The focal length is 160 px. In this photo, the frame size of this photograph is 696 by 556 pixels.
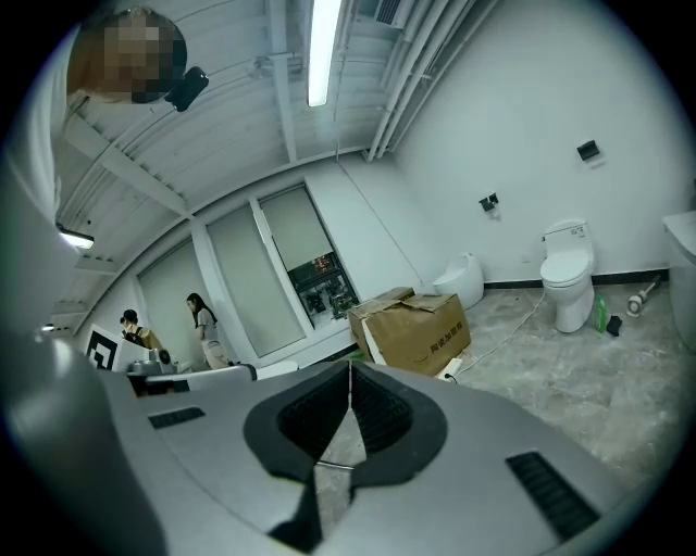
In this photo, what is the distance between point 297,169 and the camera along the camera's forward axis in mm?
2171

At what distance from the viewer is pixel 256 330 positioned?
2.037 meters

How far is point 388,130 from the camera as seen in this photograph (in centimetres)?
177.7

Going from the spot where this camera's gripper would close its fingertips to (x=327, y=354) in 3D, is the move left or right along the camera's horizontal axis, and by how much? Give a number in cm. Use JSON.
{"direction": "left", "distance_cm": 28.7}

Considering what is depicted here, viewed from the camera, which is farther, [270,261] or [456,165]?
[270,261]

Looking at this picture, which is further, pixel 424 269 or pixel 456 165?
pixel 424 269

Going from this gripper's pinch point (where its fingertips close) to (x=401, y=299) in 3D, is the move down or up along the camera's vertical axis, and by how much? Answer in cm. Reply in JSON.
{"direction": "down", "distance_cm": 16.7}

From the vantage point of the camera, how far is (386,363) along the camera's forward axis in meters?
0.989

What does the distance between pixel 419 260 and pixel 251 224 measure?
2.520 m

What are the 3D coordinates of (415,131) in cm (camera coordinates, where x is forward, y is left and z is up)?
(171.1, -89.7, 199.7)

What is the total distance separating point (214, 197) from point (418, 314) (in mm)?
2840

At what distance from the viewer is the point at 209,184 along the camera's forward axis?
65.00 inches

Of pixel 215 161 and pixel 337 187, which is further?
pixel 337 187

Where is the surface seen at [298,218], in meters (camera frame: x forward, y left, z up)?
(2.312, 0.768, 0.886)

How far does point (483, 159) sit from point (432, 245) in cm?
139.4

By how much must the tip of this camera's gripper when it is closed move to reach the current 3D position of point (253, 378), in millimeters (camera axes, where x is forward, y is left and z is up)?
(15, 79, -37)

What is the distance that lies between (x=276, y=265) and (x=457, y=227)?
247.8 cm

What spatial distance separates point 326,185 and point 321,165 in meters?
0.389

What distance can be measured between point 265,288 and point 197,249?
1.207 m

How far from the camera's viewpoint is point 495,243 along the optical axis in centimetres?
152.6

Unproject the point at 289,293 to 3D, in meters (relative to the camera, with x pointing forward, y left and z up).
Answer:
(2.049, 0.779, -0.202)

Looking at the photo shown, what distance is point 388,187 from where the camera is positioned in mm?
2359

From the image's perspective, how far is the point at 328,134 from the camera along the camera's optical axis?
6.226 feet

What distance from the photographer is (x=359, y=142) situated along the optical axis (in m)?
2.199

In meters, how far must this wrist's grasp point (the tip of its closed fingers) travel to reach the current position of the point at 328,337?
2.124
